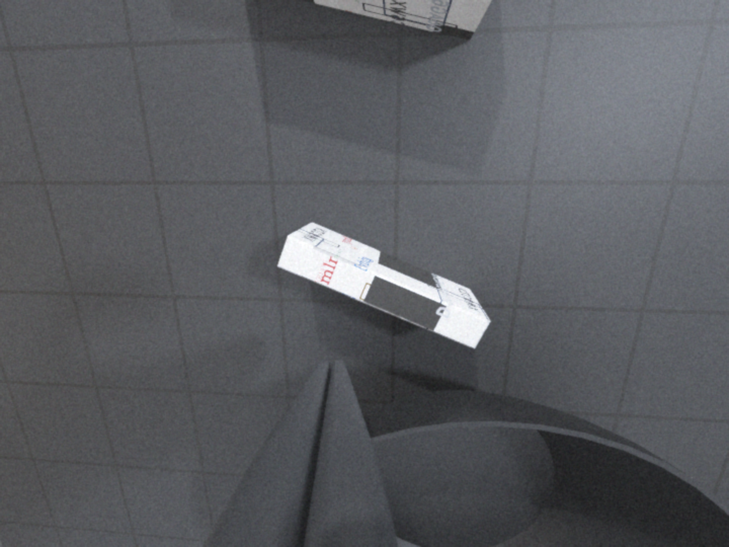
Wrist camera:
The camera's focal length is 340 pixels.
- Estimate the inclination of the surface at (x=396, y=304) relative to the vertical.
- 90 deg
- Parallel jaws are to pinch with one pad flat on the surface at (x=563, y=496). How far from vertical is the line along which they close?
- 54 deg
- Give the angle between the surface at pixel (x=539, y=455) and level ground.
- 0 deg
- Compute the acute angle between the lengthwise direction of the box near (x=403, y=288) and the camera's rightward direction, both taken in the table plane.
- 22 deg
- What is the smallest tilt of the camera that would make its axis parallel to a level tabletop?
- 73 deg
